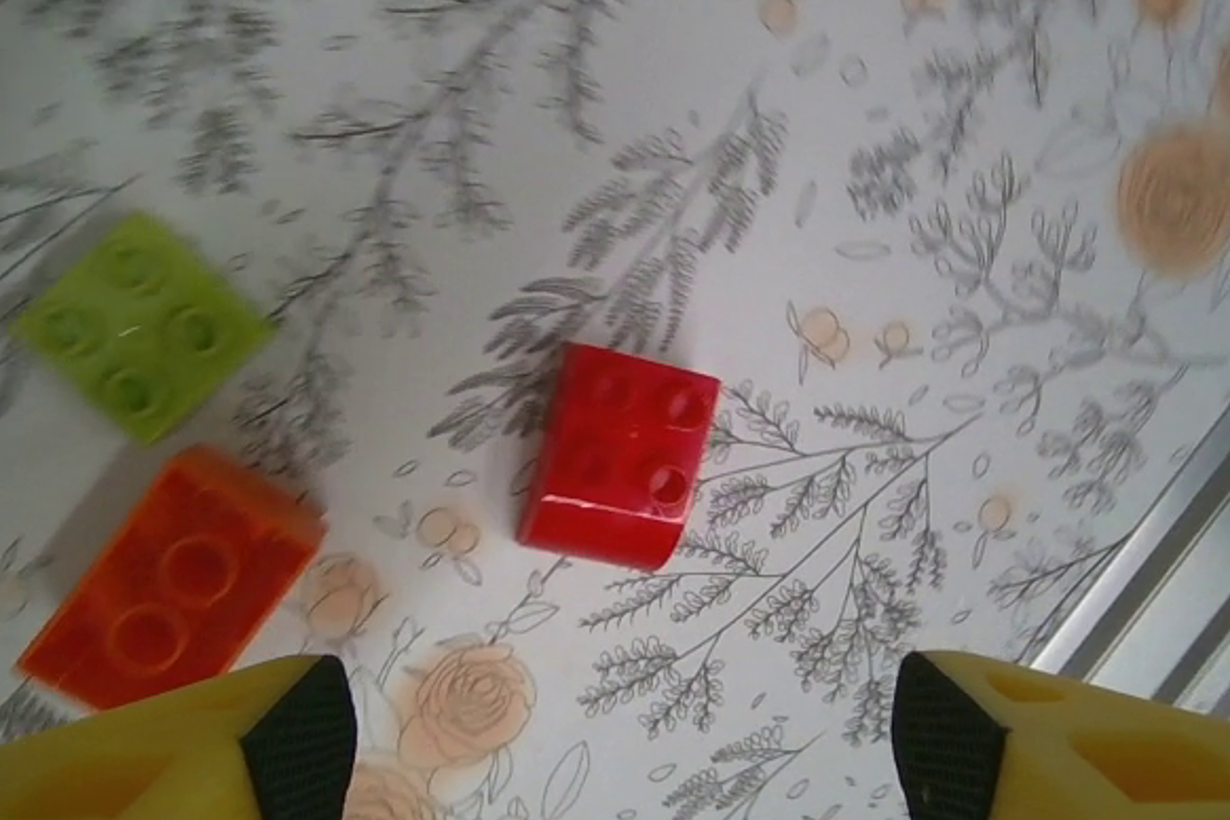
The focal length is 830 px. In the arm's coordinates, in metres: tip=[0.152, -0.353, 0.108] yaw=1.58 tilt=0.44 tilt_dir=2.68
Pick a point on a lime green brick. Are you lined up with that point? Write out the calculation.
Lime green brick: pixel (142, 326)
Going straight down, the gripper lands at: (539, 533)
Error right in the image ~ -0.073 m
Error up in the image ~ 0.044 m
Image right, in the arm's axes = (cos(yaw), sin(yaw)) = (cos(1.58), sin(1.58)) = (-0.009, 1.000)
Image up, in the arm's axes = (-sin(yaw), cos(yaw)) = (-1.000, -0.009)
Move = error right * image right + error up * image up = -0.073 * (-0.009, 1.000) + 0.044 * (-1.000, -0.009) = (-0.043, -0.073) m
New position = tip + move = (0.152, -0.353) + (-0.043, -0.073) = (0.109, -0.426) m
Length of the move = sqrt((-0.043)**2 + (-0.073)**2) = 0.085 m
Lined up (within 0.02 m)? 0.085 >= 0.02, so no
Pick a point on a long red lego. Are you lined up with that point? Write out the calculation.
Long red lego: pixel (216, 542)
Going straight down, the gripper lands at: (539, 533)
Error right in the image ~ -0.062 m
Error up in the image ~ 0.004 m
Image right, in the arm's axes = (cos(yaw), sin(yaw)) = (cos(1.58), sin(1.58)) = (-0.009, 1.000)
Image up, in the arm's axes = (-sin(yaw), cos(yaw)) = (-1.000, -0.009)
Move = error right * image right + error up * image up = -0.062 * (-0.009, 1.000) + 0.004 * (-1.000, -0.009) = (-0.003, -0.062) m
New position = tip + move = (0.152, -0.353) + (-0.003, -0.062) = (0.149, -0.415) m
Length of the move = sqrt((-0.003)**2 + (-0.062)**2) = 0.062 m
Lined up (within 0.02 m)? 0.062 >= 0.02, so no
